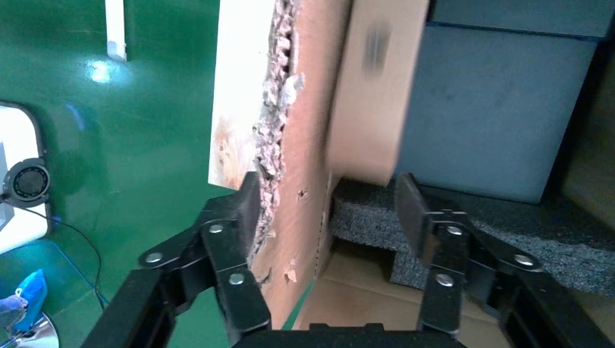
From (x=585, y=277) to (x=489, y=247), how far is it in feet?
0.865

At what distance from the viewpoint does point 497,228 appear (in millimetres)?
307

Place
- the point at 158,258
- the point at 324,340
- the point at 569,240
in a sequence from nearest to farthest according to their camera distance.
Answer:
the point at 324,340 < the point at 158,258 < the point at 569,240

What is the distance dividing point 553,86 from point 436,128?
0.385 feet

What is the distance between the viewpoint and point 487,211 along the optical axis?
344 mm

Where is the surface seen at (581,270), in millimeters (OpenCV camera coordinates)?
(242, 85, 286)

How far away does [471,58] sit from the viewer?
0.342 m

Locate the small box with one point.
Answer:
(374, 82)

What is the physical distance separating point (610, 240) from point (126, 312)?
38.6 cm

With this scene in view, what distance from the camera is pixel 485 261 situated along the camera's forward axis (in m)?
0.111

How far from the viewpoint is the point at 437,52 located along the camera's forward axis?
1.150ft

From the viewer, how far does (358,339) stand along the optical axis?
0.073m

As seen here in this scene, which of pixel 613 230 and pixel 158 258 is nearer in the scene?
pixel 158 258

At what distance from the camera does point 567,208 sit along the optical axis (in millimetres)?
358

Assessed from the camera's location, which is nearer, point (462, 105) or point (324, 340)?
point (324, 340)

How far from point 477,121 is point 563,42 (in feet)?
0.338

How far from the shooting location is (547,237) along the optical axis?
292mm

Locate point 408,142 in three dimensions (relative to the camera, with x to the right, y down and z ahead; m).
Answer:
(0.120, -0.037, 0.394)
